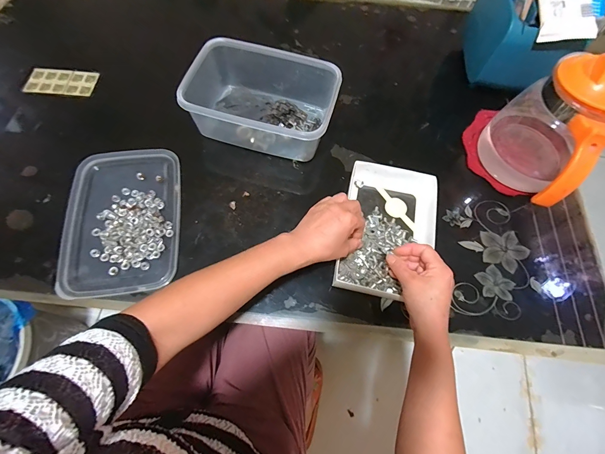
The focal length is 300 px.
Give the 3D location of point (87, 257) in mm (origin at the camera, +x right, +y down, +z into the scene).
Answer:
(-318, 44, 446)

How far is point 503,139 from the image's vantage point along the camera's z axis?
53.5cm

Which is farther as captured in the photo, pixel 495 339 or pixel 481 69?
pixel 481 69

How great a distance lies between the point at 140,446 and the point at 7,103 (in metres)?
0.640

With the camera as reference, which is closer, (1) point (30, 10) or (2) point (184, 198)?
(2) point (184, 198)

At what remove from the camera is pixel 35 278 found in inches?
17.34

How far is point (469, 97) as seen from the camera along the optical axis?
0.642 metres

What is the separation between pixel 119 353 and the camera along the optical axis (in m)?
0.264

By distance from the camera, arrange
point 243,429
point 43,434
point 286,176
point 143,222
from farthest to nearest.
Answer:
point 286,176, point 143,222, point 243,429, point 43,434

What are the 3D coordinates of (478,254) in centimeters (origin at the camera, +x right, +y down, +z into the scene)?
(28.4, 4.5, 48.6)

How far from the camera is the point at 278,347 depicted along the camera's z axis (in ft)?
1.511

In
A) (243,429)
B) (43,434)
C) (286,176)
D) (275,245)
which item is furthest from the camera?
(286,176)

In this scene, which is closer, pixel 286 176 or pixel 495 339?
pixel 495 339

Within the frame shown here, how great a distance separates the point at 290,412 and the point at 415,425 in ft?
0.605

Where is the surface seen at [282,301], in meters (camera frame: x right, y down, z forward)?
(-0.029, 0.111, 0.444)

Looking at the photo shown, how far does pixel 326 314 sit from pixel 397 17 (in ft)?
2.216

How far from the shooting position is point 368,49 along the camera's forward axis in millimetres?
657

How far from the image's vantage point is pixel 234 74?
582 millimetres

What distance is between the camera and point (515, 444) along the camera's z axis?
29.43 inches

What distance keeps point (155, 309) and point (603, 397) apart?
3.845 feet

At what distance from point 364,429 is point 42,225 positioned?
2.615ft

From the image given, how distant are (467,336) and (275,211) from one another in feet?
1.121

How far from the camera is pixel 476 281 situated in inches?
18.34
